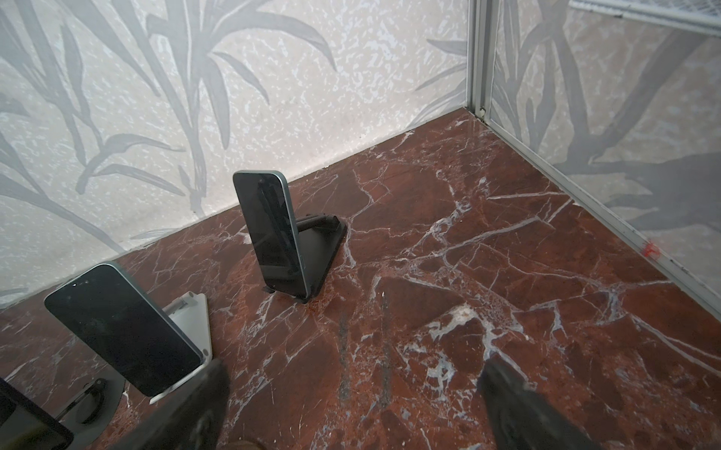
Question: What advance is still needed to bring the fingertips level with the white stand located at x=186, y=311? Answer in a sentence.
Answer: Along the gripper's pointing direction, the white stand lies ahead of the fingertips by 8.5 inches.

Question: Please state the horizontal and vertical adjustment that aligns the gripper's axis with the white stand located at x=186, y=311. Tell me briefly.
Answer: You'd move 9.2 inches left and 7.1 inches down.

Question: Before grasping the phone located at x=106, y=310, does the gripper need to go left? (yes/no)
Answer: Yes

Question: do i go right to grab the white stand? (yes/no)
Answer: No

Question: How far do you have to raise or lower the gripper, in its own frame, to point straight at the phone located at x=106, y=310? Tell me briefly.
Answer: Go 3.9 inches down.

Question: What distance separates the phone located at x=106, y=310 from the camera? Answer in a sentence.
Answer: The range from the camera to the phone located at x=106, y=310 is 10.2 inches.

